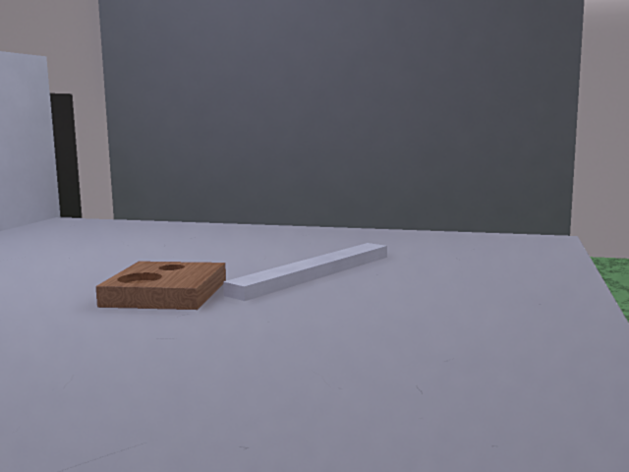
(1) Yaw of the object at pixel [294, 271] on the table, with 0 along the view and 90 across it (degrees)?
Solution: 41°
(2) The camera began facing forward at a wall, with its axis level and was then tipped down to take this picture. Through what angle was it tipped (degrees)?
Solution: 11°
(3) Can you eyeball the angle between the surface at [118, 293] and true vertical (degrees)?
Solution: 0°
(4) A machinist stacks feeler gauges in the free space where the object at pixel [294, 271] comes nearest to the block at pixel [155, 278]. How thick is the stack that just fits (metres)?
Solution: 0.012 metres
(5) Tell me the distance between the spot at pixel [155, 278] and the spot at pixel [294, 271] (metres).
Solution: 0.142 metres
